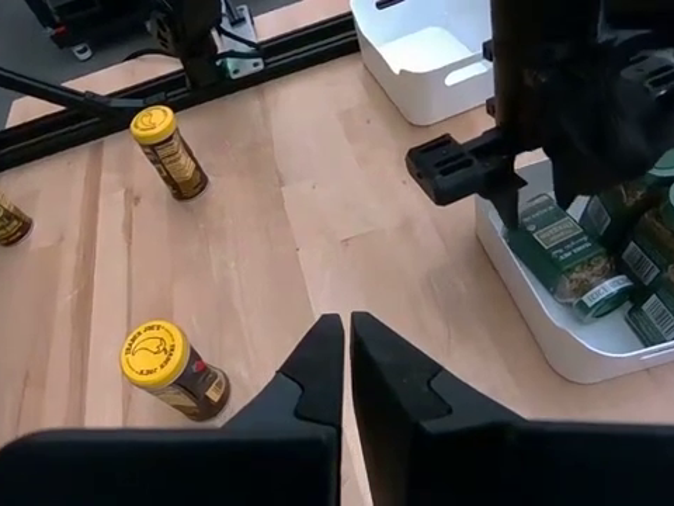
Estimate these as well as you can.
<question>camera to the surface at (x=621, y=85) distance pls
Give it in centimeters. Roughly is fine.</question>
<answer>26 cm</answer>
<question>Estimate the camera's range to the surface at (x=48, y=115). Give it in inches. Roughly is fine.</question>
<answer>26 in</answer>
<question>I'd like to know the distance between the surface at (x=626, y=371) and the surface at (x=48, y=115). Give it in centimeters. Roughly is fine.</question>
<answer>79 cm</answer>
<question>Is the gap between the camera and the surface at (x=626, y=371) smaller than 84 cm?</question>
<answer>yep</answer>
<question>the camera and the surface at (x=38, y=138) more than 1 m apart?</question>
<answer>nope</answer>
